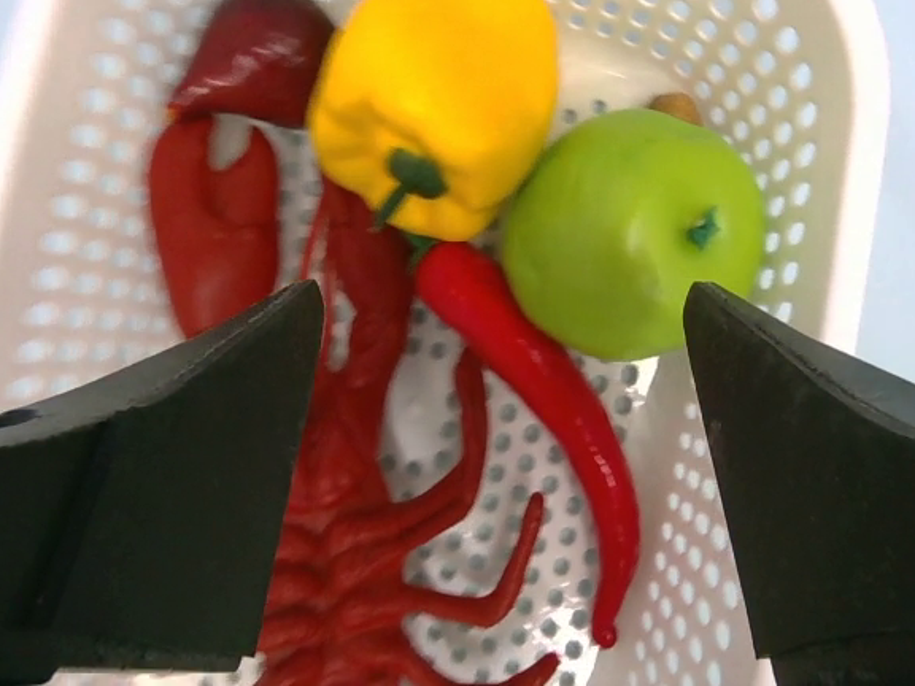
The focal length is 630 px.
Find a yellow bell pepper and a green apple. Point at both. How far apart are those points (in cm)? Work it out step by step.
Yellow bell pepper: pixel (434, 97), depth ≈ 17.2 cm
Green apple: pixel (639, 208), depth ≈ 18.3 cm
Offset in the image plane ≈ 6.5 cm
Depth offset = 18.3 − 17.2 = 1.1 cm
Straight-line distance = √(offset in the image plane² + depth offset²) = √(6.5² + 1.1²) = 6.6 cm
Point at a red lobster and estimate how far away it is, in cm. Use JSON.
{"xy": [339, 599], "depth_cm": 20.8}
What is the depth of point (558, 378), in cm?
22.3
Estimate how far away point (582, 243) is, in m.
0.191
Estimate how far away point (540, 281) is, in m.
0.204
